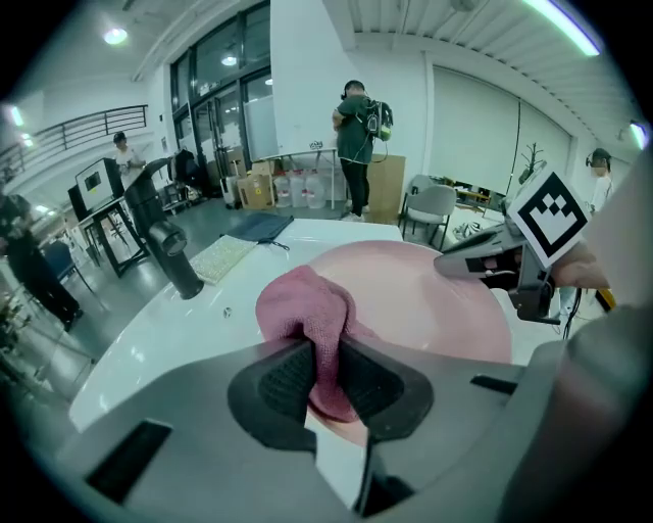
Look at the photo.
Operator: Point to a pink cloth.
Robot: (303, 305)
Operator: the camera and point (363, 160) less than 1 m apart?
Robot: no
